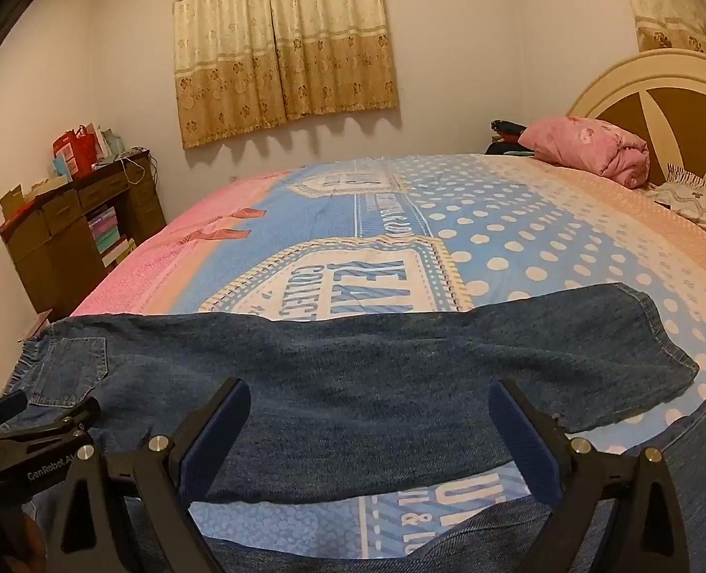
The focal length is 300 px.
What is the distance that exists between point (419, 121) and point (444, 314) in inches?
74.86

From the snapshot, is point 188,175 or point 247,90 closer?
point 247,90

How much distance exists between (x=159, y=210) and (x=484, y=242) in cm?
230.8

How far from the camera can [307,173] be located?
96.4 cm

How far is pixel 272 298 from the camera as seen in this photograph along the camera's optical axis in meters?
0.367

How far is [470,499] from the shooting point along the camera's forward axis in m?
0.145

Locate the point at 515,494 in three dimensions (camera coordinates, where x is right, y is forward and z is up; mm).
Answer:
(106, 139, -137)

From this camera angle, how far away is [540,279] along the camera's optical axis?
32.9cm

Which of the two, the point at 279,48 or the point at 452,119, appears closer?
the point at 279,48

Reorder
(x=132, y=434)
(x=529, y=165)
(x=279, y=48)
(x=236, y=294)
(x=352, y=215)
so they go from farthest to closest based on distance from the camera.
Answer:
(x=279, y=48) > (x=529, y=165) > (x=352, y=215) > (x=236, y=294) > (x=132, y=434)

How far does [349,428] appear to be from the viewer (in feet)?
0.663

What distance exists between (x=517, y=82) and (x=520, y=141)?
963 millimetres

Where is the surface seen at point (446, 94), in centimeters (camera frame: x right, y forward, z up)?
(61.4, 165.6, 132.2)

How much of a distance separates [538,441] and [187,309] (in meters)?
0.400

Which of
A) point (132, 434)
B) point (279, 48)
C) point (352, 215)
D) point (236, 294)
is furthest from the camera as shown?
point (279, 48)

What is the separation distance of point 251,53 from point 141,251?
166.9 cm

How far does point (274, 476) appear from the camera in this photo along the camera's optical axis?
169 millimetres

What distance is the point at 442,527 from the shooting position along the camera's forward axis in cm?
13.2

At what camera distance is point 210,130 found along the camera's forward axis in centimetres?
166.4

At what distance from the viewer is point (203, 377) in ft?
0.781

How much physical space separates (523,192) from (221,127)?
1.858 metres

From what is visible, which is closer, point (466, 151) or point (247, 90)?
point (247, 90)

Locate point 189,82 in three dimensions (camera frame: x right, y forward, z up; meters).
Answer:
(-1.137, 1.452, 1.398)
